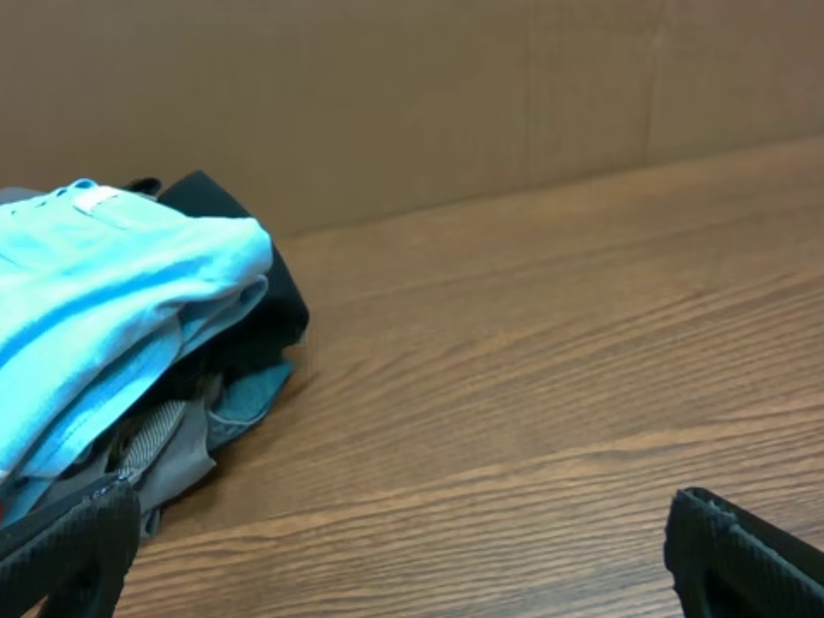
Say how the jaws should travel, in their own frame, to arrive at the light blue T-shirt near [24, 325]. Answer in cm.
17.0 left / 4.3 down / 14.8 forward
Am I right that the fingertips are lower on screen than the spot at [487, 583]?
no
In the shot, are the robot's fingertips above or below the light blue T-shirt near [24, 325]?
below
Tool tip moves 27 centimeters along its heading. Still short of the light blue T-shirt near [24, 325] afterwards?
no
